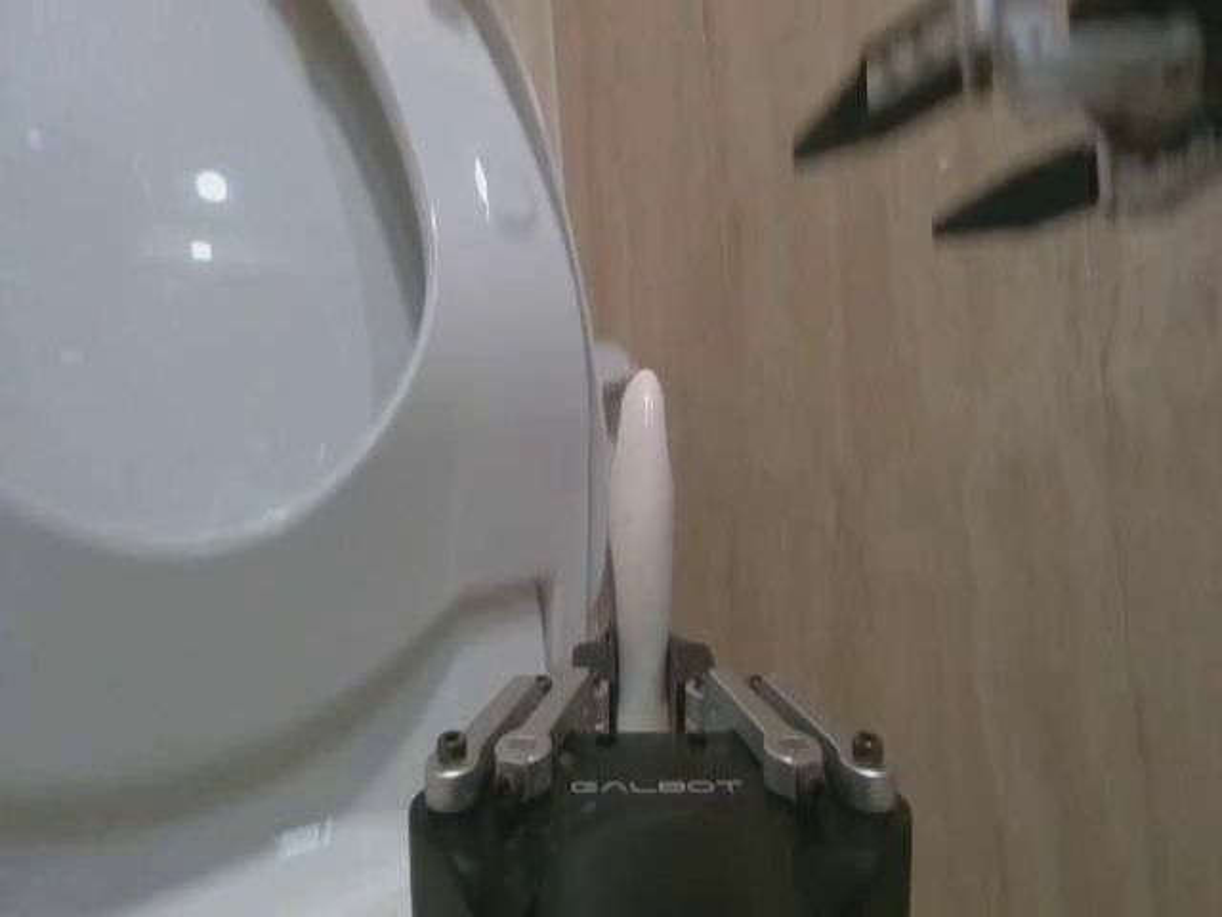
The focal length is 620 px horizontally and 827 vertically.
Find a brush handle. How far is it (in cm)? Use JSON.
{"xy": [638, 554], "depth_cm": 17.7}
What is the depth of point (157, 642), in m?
0.221
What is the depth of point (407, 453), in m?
0.271
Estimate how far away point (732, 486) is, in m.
0.634
